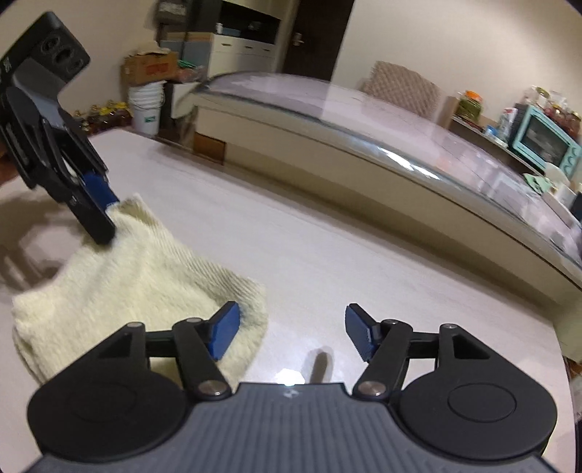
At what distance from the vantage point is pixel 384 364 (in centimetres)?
6.7

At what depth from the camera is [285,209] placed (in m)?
0.31

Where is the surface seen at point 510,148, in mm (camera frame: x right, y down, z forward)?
(1213, -525, 1063)

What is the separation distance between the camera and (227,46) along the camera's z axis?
207.8 centimetres

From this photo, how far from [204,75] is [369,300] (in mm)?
2577

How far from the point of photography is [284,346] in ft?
0.57

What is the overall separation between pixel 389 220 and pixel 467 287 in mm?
132

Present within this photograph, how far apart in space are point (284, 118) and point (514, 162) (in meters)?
1.56

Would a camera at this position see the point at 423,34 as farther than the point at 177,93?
No

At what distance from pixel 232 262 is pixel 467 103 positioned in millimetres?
1634

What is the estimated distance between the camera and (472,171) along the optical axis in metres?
0.34

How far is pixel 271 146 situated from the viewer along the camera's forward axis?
32.8 cm

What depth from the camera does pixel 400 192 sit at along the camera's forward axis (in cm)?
29.3

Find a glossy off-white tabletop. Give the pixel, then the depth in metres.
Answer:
(327, 254), 0.262 metres

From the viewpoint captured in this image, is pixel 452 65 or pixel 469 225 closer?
pixel 469 225

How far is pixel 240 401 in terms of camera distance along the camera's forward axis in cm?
5.0

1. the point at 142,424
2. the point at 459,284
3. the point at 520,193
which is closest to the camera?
the point at 142,424

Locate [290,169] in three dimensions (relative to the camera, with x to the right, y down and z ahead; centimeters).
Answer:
(-0.2, -9.5, 34.2)
